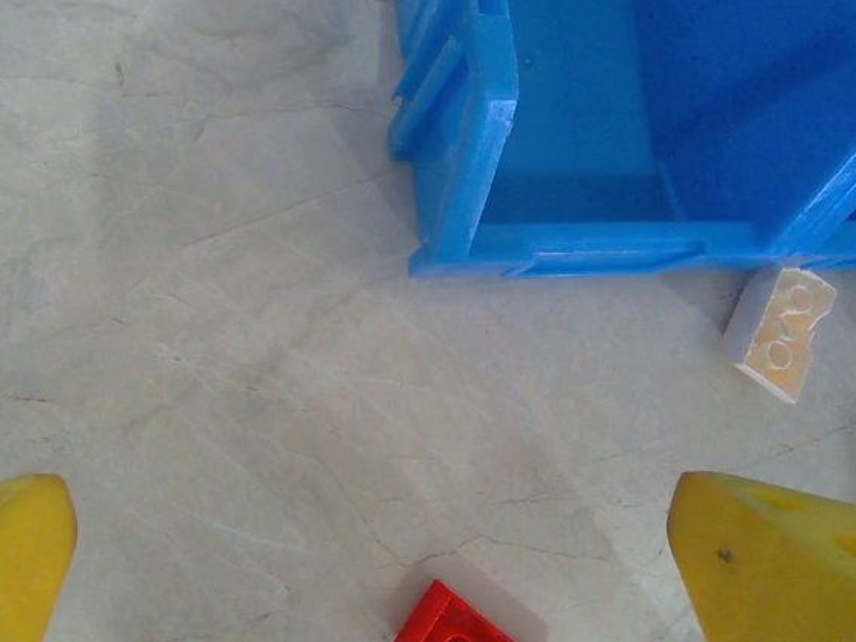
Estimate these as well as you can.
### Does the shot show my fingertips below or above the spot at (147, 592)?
above

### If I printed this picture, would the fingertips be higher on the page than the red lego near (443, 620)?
yes

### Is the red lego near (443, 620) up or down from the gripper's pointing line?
down

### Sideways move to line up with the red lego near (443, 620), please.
3.0 centimetres to the right

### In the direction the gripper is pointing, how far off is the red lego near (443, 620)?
8.0 centimetres

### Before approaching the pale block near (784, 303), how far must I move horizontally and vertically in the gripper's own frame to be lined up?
19.7 centimetres to the right, 5.9 centimetres down

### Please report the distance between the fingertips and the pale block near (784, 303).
27.2 centimetres

